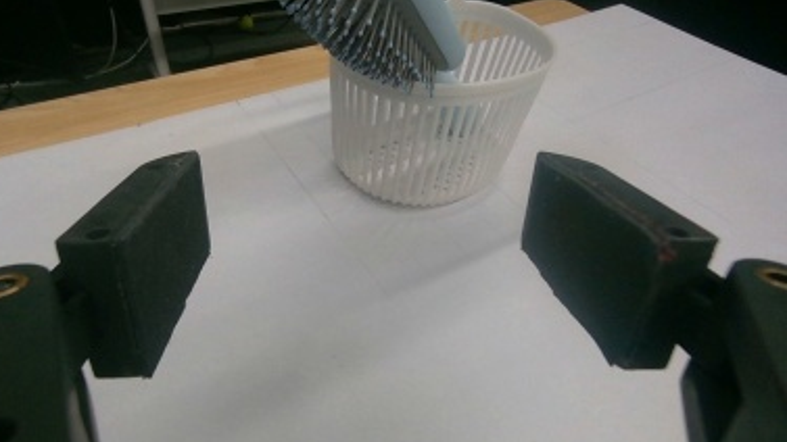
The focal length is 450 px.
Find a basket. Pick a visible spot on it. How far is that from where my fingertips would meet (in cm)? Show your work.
Where the fingertips would meet: pixel (364, 191), depth ≈ 10.8 cm
Basket: pixel (422, 142), depth ≈ 25.6 cm
Ahead = object depth - fingertip depth = 25.6 - 10.8 = 14.8 cm
Right of the fingertips ≈ 3.9 cm
Down from the fingertips ≈ -3.4 cm
Straight-line distance = √(ahead² + right² + down²) = √(14.8² + 3.9² + (-3.4)²) = 15.7 cm
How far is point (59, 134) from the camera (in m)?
0.36
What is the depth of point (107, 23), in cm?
160.8
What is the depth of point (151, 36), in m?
1.50
